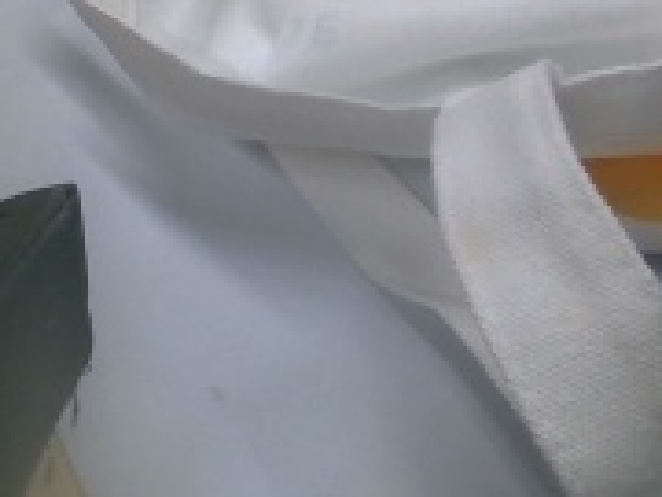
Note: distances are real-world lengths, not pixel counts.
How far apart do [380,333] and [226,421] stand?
41mm

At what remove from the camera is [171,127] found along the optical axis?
267mm

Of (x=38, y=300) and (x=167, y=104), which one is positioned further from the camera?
(x=167, y=104)

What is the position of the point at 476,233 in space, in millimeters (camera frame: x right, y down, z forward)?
(22, -2, 120)

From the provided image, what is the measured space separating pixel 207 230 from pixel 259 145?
0.03m

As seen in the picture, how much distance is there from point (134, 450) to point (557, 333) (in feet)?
0.39

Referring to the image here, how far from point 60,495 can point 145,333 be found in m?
0.04

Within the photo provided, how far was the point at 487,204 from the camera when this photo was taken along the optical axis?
0.12 metres

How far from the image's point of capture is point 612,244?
108mm

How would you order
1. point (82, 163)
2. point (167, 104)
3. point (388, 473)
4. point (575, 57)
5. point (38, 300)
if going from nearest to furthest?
point (38, 300) < point (388, 473) < point (575, 57) < point (167, 104) < point (82, 163)

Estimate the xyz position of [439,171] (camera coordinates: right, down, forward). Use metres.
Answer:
(0.018, -0.013, 0.131)

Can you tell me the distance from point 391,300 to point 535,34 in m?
0.08

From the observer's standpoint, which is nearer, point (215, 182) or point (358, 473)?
point (358, 473)

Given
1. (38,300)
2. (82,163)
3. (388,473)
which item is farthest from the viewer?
(82,163)

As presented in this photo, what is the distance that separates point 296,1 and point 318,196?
0.184 ft

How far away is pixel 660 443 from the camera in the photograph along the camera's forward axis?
0.339 feet

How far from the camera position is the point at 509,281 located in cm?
11.3

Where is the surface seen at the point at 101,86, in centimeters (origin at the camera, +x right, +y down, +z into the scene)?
(-8.6, -6.1, 29.4)

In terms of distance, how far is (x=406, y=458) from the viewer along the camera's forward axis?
17.2 cm

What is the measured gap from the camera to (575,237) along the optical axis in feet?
0.36

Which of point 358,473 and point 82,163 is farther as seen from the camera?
point 82,163

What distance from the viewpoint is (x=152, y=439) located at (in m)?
0.19

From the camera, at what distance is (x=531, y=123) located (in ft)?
0.41
